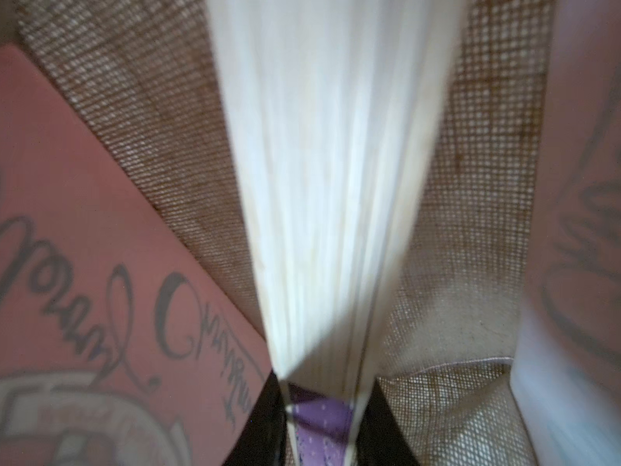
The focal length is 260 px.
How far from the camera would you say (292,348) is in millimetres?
71

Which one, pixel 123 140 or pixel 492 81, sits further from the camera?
pixel 123 140

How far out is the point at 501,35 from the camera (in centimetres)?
6.0

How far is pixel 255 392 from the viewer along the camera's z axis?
0.491ft

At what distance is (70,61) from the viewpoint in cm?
7.3

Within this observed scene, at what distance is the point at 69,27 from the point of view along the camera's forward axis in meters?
0.068

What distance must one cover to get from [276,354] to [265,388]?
0.016 metres

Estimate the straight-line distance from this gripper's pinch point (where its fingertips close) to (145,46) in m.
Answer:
0.109

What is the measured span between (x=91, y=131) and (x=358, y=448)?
0.123m

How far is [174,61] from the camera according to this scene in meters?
0.069

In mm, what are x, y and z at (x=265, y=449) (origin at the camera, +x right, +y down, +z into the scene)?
(-11, 48, 63)

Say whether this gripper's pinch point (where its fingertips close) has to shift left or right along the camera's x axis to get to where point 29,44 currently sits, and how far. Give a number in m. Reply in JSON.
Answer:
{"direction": "left", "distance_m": 0.078}

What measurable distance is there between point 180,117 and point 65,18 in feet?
0.106

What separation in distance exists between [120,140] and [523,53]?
0.384 ft

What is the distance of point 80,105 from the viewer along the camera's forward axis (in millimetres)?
80

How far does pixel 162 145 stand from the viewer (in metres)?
0.086

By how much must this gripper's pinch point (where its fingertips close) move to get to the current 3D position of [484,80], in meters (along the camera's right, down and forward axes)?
(0.043, -0.086, -0.029)

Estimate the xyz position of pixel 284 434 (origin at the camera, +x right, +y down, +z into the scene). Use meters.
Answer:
(-0.009, 0.063, 0.089)

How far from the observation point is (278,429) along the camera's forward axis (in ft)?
0.244

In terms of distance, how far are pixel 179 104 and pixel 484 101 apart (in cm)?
8.6

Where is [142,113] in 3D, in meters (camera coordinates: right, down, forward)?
(-0.051, -0.034, 0.080)

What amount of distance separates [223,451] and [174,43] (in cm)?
15.5
